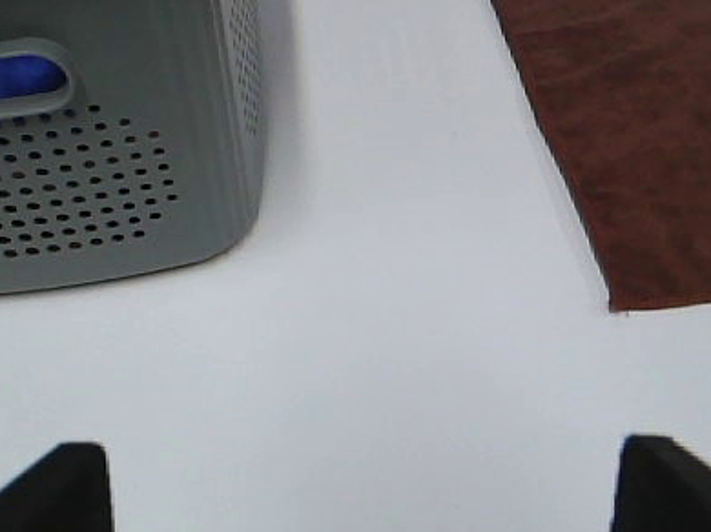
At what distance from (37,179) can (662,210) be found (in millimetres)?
320

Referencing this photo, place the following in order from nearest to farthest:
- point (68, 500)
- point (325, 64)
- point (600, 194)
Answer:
1. point (68, 500)
2. point (600, 194)
3. point (325, 64)

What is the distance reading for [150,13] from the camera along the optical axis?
0.355 metres

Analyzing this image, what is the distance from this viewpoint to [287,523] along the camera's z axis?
384 millimetres

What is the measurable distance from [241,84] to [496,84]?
190 mm

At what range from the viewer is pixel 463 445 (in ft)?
1.327

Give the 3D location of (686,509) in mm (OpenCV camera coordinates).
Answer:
(36, 26, 98)

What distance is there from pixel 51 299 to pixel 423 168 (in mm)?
217

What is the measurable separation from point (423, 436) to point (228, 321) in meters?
0.117

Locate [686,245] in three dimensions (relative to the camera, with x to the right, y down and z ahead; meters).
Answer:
(0.173, -0.011, 0.473)

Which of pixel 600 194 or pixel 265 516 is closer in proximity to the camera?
pixel 265 516

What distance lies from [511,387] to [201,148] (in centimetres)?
18.3

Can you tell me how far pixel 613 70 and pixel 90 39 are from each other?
343 millimetres

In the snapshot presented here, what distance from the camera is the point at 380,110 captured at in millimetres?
556

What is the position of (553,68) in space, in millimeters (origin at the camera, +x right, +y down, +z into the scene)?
(126, -126, 572)

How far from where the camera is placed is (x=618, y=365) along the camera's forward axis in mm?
428

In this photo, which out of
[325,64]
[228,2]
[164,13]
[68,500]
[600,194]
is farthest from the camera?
[325,64]

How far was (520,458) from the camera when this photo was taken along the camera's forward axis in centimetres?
39.9

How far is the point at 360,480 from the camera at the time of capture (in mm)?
396

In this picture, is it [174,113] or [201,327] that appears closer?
[174,113]

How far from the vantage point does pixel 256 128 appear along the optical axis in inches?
19.69

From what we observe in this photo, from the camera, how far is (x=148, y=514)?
390mm
